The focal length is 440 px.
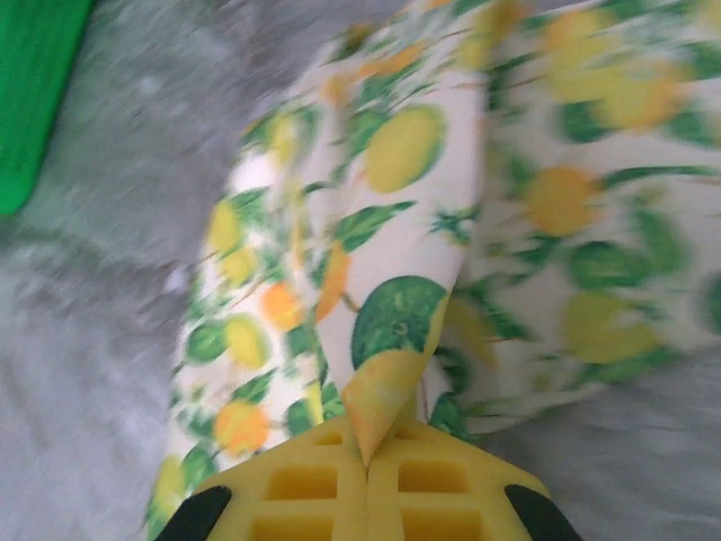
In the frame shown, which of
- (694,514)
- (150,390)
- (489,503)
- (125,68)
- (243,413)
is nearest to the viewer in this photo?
(489,503)

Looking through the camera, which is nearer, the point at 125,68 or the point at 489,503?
the point at 489,503

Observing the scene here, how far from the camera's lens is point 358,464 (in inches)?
2.76

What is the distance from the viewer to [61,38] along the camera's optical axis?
1.348ft

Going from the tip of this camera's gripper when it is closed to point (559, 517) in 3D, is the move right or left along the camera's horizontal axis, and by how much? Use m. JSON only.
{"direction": "right", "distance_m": 0.024}

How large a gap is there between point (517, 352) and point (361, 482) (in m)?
0.098

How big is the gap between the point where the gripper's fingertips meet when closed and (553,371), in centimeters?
8.3

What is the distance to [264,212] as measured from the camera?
0.180 meters

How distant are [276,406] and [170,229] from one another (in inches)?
6.71

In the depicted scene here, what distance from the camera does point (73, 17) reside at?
1.370 ft

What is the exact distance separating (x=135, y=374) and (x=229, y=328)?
128 millimetres

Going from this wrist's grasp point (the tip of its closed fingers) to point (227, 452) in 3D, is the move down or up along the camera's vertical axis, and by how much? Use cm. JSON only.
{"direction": "down", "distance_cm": 3.9}

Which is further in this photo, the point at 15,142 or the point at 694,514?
the point at 15,142

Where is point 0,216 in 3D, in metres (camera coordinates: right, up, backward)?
(-0.368, 0.055, -0.443)

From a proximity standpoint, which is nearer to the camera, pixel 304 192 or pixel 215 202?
pixel 304 192

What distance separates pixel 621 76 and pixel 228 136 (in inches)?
8.69

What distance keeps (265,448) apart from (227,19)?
0.961 feet

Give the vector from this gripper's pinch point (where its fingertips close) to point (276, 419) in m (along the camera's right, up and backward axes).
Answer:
(-0.035, -0.023, -0.080)

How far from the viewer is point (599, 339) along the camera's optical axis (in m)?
0.141

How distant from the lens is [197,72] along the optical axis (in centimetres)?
31.7

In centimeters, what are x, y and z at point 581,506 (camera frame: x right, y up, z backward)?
(7.2, -7.7, -14.2)

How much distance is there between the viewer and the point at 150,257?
0.296 metres

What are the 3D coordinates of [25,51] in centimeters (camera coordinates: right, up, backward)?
(-29.6, 19.3, -38.3)

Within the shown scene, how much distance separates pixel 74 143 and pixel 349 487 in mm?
445

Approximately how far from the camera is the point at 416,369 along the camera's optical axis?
3.17 inches

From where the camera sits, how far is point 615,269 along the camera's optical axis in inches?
5.41

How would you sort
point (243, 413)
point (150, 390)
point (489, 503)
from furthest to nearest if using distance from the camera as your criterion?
point (150, 390) → point (243, 413) → point (489, 503)
